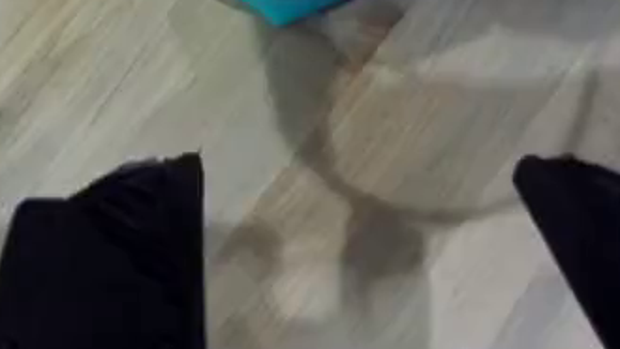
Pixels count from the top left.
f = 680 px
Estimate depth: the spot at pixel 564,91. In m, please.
0.402 m.

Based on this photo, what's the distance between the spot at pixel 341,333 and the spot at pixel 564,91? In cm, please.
18.3 cm.

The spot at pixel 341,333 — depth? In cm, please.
35.5 cm.

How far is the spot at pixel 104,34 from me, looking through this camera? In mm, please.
346 mm.

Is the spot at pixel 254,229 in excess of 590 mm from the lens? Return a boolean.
False

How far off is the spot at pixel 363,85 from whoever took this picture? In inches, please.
14.8 in.

